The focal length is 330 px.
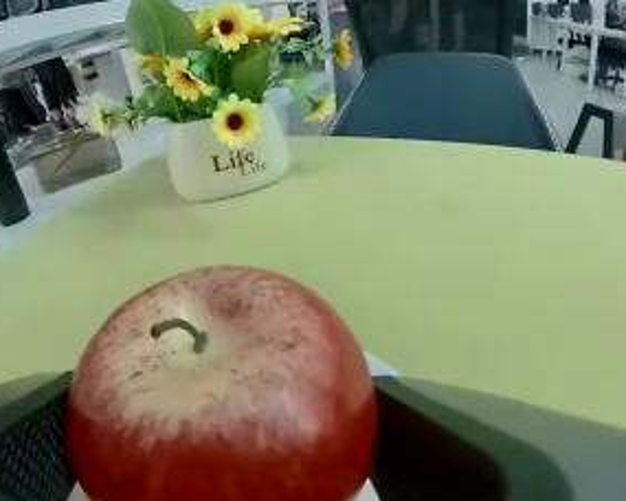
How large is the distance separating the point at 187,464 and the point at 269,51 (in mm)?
279

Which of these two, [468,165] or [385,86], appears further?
[385,86]

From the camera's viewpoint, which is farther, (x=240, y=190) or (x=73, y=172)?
(x=73, y=172)

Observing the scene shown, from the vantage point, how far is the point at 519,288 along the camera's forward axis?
200mm

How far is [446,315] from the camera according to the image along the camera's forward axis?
0.618 ft

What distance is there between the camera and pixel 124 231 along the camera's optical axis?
270 mm

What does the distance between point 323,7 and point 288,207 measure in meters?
1.707

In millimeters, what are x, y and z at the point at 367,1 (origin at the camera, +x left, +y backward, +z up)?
(-199, -842, 717)

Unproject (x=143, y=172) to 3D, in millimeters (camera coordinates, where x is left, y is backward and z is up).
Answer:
(215, -379, 100)

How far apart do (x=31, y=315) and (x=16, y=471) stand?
0.659 ft

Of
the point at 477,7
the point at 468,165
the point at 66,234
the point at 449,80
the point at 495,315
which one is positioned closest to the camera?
the point at 495,315

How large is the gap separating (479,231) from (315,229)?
4.82 inches

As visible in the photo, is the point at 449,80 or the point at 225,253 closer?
the point at 225,253

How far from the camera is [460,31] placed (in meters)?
0.828

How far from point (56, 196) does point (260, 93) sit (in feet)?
2.040

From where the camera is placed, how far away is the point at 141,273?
22.4 centimetres

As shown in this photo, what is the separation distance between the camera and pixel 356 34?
3.141 ft

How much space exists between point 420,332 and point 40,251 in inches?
12.71

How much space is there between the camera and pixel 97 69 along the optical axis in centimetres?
287.3

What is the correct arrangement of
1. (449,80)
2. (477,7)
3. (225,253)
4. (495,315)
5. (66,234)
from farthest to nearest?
(477,7) > (449,80) > (66,234) > (225,253) > (495,315)

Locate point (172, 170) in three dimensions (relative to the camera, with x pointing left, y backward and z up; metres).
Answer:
(0.136, -0.297, 0.079)

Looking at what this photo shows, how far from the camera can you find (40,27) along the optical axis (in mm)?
370

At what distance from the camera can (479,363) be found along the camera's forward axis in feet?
0.535
